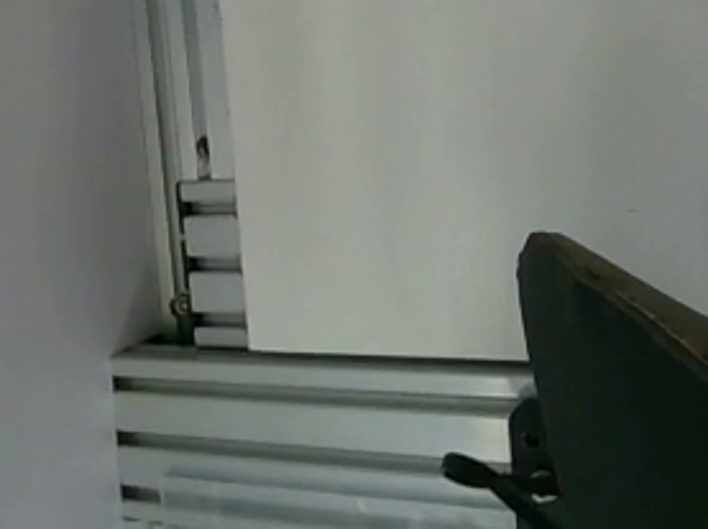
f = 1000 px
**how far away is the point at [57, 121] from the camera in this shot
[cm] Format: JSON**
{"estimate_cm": 49.5}

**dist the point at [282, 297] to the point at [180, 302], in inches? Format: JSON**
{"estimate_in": 3.2}

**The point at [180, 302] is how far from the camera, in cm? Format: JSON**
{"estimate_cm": 54.9}

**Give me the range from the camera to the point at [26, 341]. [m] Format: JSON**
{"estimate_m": 0.480}

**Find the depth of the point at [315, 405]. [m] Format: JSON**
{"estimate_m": 0.498}

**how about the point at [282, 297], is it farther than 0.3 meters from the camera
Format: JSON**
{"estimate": true}

